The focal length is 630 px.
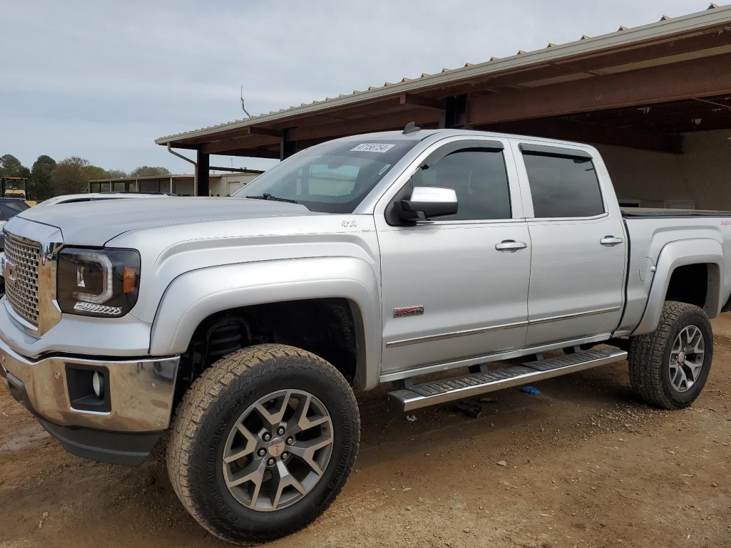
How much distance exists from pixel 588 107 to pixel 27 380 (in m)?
8.48

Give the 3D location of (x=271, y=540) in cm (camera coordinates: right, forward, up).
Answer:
(-44, 295, -125)

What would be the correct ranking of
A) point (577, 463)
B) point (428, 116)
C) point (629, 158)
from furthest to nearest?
point (629, 158) > point (428, 116) > point (577, 463)

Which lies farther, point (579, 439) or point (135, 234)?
point (579, 439)

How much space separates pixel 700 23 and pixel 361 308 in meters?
5.56

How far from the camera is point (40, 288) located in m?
2.74

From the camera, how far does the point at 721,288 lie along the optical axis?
5.32 meters

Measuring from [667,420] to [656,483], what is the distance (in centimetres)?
131

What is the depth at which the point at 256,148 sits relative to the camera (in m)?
18.4

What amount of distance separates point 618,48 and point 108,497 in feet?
23.1

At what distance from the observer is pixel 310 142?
1673cm

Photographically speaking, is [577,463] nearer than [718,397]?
Yes

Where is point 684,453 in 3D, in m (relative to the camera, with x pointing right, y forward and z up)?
(2.16, 4.21, -1.22)

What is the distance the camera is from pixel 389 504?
11.1 ft

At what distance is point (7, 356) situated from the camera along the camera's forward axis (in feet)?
9.59

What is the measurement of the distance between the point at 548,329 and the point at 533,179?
3.32 feet

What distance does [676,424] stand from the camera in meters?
4.80

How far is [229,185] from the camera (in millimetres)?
28658

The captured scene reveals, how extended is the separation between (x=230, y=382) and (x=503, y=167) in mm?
2293

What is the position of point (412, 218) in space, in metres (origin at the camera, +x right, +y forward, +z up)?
(0.25, 3.29, 0.29)

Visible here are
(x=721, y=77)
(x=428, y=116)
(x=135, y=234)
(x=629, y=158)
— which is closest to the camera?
(x=135, y=234)

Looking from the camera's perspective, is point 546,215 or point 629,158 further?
point 629,158

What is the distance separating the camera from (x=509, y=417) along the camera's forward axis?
484 cm
